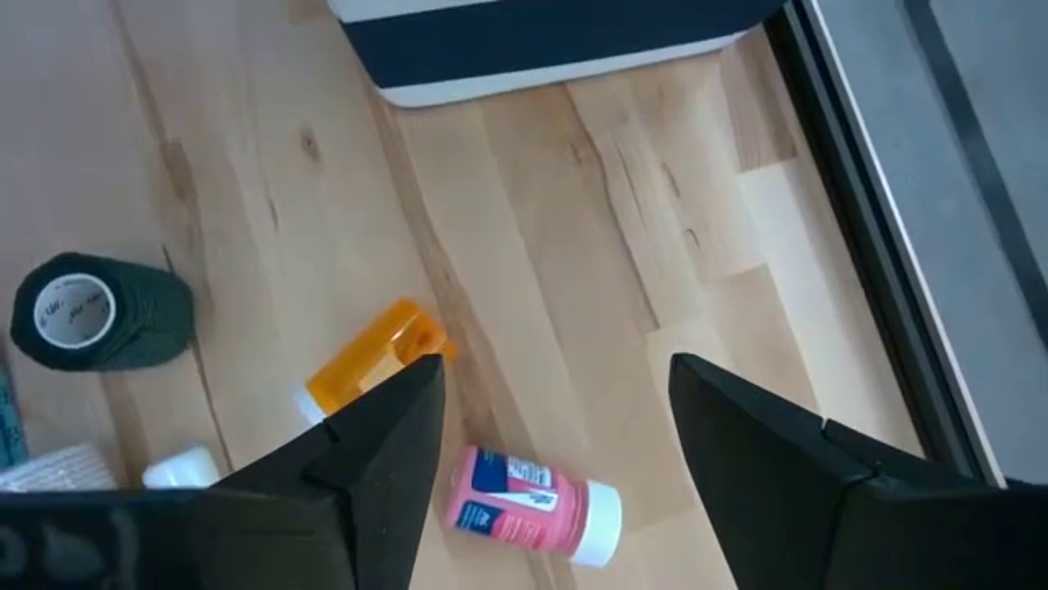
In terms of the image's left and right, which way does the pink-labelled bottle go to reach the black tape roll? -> Left.
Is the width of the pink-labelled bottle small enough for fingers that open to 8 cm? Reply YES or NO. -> YES.
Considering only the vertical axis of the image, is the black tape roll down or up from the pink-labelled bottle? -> Up.
